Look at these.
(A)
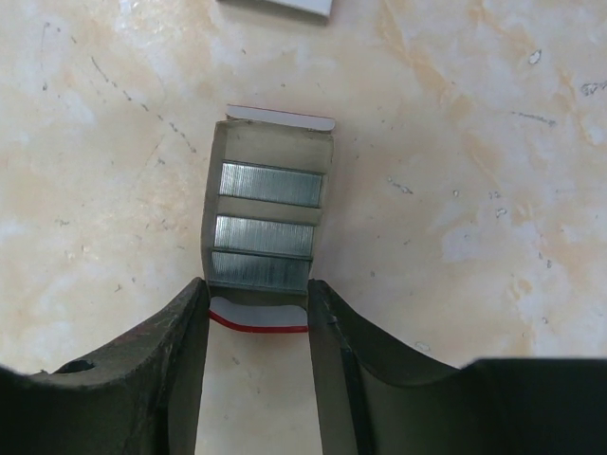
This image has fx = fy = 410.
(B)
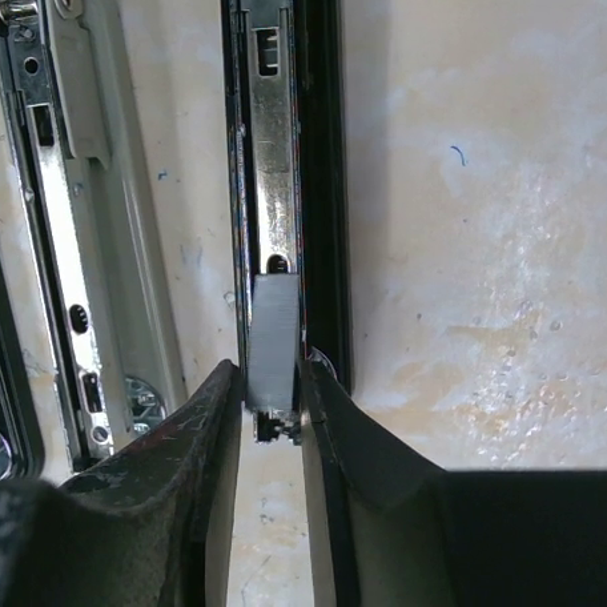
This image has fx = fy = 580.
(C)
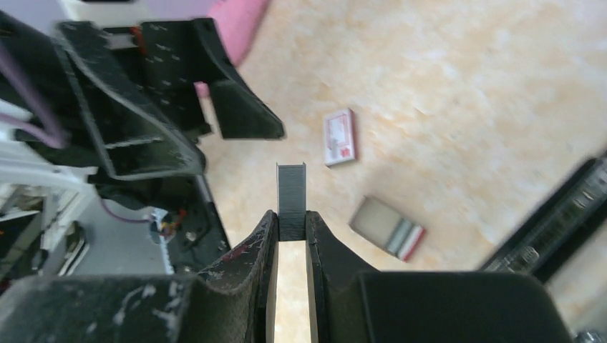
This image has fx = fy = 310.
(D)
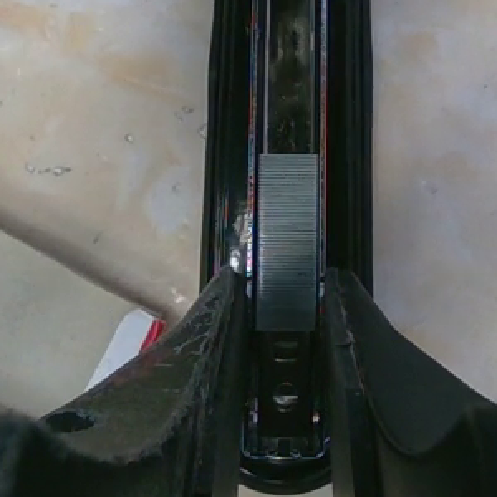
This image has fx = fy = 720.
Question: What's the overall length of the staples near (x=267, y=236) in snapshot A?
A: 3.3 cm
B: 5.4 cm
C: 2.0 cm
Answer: A

